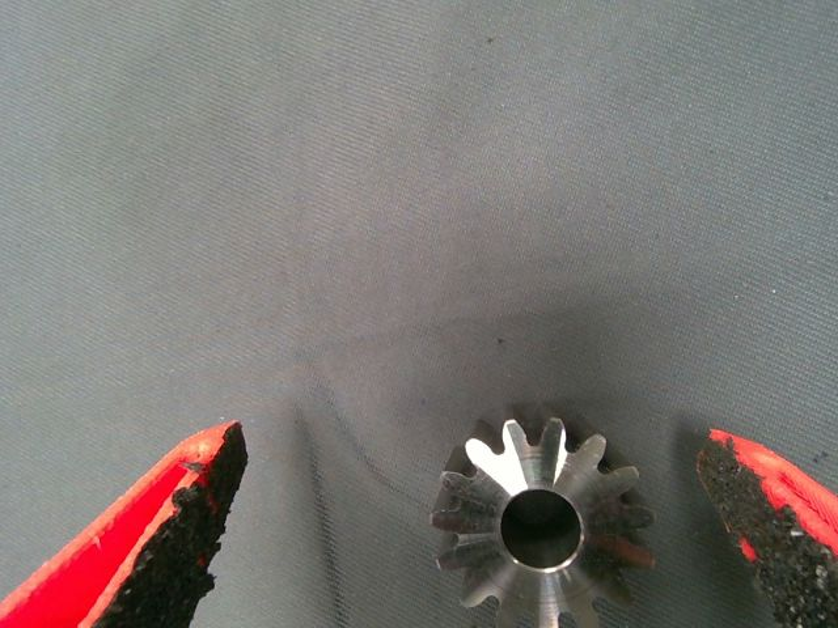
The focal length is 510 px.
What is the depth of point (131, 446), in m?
0.143
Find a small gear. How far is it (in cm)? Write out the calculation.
Location: (540, 523)
Endpoints: (432, 523), (648, 523)
Span in pixels = 648 − 432 = 216 px
Actual span ≈ 4.1 cm
Distance from the camera = focal length × actual span / span in pixels = 510 × 4.1 / 216 = 9.7 cm
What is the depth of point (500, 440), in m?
0.123
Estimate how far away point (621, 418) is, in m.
0.120
